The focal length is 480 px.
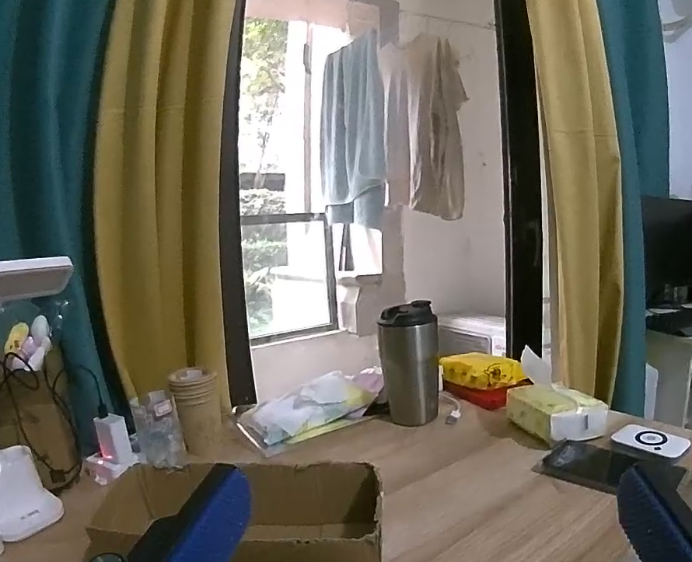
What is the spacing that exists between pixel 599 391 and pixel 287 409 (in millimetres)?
746

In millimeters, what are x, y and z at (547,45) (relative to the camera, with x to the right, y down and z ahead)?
(429, -551, 930)

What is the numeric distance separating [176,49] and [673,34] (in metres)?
2.22

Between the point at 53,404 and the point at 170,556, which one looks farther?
the point at 53,404

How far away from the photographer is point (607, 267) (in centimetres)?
97.6

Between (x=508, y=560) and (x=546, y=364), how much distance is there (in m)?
0.27

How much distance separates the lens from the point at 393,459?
567 mm

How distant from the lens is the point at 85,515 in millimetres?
462

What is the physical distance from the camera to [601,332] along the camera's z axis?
0.98 meters

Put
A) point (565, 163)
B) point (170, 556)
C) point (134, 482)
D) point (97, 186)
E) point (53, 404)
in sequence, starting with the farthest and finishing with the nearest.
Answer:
1. point (565, 163)
2. point (97, 186)
3. point (53, 404)
4. point (134, 482)
5. point (170, 556)

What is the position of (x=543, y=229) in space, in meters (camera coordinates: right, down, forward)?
(0.534, -0.149, 1.237)

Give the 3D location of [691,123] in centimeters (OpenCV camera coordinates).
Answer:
(151.4, -77.2, 168.3)

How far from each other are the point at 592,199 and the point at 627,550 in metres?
0.81

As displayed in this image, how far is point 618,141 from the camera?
0.96 meters

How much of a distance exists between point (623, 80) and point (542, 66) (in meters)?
0.26

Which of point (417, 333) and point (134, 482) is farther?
point (417, 333)

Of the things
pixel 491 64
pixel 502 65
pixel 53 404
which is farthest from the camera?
pixel 491 64

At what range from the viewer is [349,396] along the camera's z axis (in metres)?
0.70

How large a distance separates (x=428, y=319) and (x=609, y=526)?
1.220ft

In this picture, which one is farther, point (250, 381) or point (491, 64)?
point (491, 64)

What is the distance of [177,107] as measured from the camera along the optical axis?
654 millimetres

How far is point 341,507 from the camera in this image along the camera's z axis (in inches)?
16.94

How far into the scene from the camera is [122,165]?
2.075 ft
